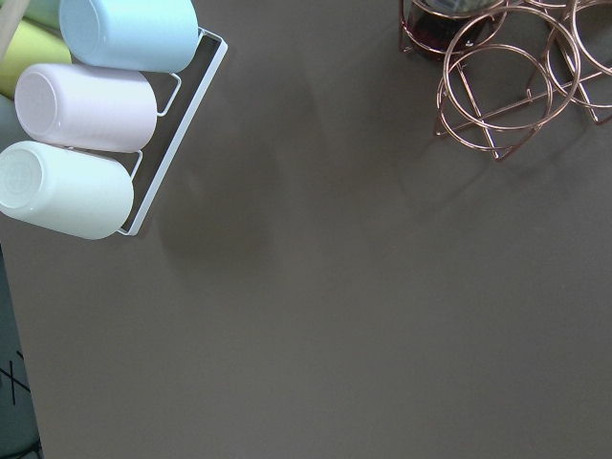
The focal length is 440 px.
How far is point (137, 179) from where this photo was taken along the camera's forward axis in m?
0.478

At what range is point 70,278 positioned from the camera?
491 millimetres

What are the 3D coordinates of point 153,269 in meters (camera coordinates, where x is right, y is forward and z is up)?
(-0.162, 0.471, -0.039)

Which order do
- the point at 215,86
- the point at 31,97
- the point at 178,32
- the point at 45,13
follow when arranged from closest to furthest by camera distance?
the point at 31,97
the point at 178,32
the point at 45,13
the point at 215,86

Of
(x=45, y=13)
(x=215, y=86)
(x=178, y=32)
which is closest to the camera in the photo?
(x=178, y=32)

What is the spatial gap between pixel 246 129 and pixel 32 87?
19.4 cm

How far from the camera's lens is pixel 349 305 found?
42.8 cm

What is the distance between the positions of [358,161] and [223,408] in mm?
282

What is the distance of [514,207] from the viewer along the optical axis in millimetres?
402

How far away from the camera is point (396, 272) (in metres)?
0.420

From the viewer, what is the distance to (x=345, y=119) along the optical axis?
438mm

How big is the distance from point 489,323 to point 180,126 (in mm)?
359

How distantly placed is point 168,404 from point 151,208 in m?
0.206

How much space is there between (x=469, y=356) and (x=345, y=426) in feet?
0.436

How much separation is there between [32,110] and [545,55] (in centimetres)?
39.1

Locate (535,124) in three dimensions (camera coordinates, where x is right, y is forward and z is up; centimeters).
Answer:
(15.2, 29.5, 7.1)

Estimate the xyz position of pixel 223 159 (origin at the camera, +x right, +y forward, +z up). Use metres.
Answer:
(-0.086, 0.462, 0.076)

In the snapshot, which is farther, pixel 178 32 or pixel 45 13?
pixel 45 13

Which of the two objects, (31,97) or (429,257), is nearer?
(31,97)

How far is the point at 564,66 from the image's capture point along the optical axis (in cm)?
39.9

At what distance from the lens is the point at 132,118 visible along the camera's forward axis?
1.186 ft

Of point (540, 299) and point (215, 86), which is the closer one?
point (540, 299)

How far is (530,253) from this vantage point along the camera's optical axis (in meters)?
0.397
